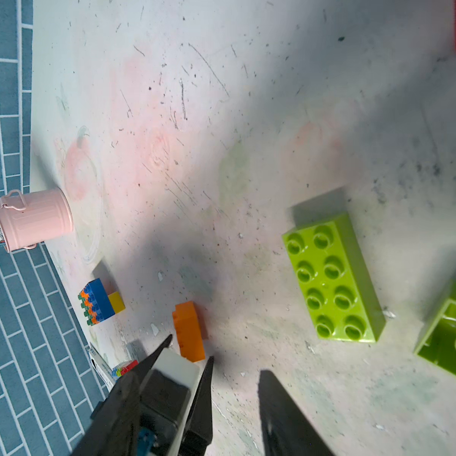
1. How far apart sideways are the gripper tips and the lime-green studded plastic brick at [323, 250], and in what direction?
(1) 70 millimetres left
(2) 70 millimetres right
2
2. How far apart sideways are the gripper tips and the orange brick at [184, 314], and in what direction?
10 millimetres left.
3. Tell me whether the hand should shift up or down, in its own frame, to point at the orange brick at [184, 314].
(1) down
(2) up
1
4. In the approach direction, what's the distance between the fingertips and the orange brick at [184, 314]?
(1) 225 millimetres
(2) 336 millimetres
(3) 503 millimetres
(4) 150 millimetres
4
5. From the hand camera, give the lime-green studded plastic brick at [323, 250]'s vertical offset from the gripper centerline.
19 millimetres up.
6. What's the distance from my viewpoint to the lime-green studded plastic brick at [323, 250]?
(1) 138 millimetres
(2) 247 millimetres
1
